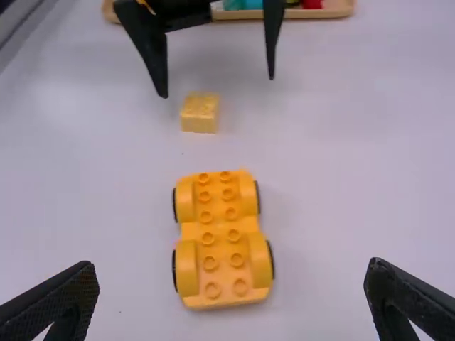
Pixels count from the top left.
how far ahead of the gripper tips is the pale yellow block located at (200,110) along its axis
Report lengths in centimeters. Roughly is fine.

roughly 19 cm

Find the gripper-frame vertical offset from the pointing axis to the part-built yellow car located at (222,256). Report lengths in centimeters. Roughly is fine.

down by 5 cm

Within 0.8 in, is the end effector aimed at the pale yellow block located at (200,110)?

no

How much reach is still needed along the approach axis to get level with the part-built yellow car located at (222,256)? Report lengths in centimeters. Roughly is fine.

roughly 6 cm

